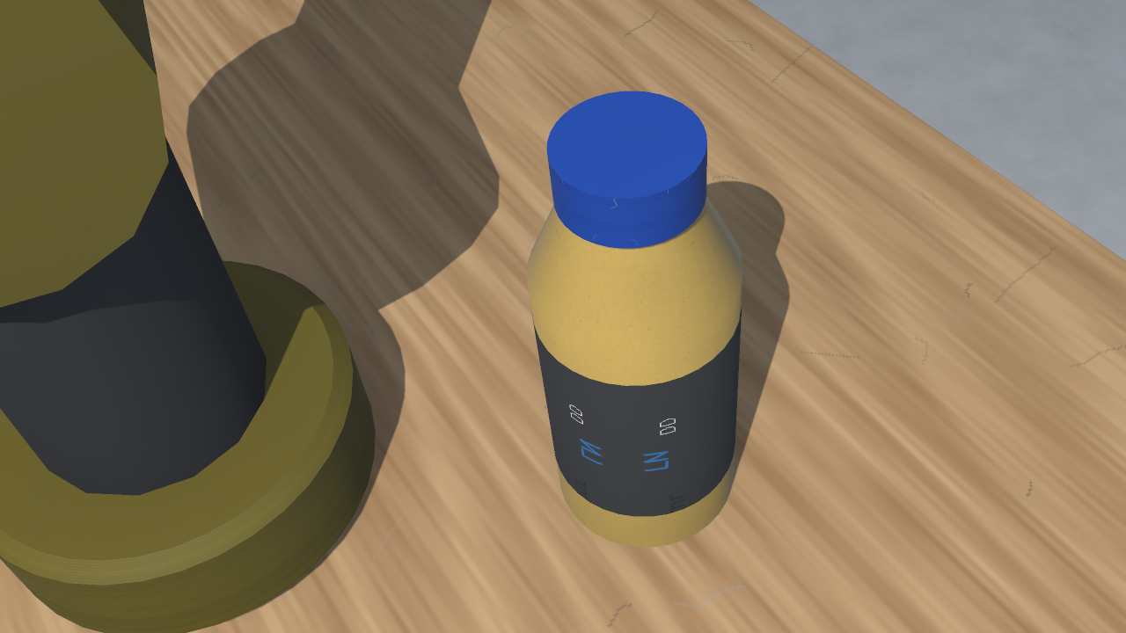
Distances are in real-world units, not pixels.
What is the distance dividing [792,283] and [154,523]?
0.610 feet

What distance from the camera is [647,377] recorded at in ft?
0.77

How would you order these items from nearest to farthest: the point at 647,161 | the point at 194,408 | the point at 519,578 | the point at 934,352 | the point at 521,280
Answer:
the point at 647,161, the point at 194,408, the point at 519,578, the point at 934,352, the point at 521,280

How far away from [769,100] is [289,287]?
178 mm

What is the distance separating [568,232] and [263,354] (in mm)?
104

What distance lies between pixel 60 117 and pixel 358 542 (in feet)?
0.49

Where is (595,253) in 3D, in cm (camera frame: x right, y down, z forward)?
(0.6, -1.2, 22.2)

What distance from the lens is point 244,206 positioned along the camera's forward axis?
0.38 metres

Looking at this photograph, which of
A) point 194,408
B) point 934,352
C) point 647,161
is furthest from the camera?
point 934,352

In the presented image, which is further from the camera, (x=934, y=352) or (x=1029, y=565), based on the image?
(x=934, y=352)

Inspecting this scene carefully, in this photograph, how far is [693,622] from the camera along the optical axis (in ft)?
0.90

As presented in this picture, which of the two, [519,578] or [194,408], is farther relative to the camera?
[519,578]

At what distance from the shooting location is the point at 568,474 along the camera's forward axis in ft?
0.92

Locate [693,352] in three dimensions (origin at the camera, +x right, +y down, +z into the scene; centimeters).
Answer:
(2.6, 0.7, 23.4)

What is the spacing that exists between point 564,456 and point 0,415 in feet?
0.46

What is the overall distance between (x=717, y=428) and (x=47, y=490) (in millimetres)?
157

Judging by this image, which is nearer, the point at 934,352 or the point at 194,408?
the point at 194,408

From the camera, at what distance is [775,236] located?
0.35 metres

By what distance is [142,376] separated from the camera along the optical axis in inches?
9.61

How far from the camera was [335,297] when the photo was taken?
35.2 centimetres

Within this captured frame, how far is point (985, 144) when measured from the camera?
1.51 meters

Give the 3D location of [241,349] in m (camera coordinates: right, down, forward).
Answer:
(-0.075, 0.008, 0.271)

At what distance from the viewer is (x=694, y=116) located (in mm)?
220
